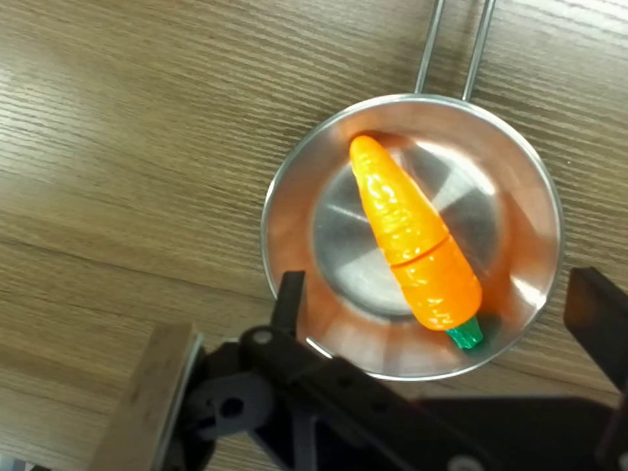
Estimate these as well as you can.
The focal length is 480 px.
<question>Which object has the greater depth, the surface at (210, 380) or the surface at (104, 224)?</question>
<answer>The surface at (104, 224).</answer>
<question>Where in the image can you see a carrot?</question>
<answer>(415, 239)</answer>
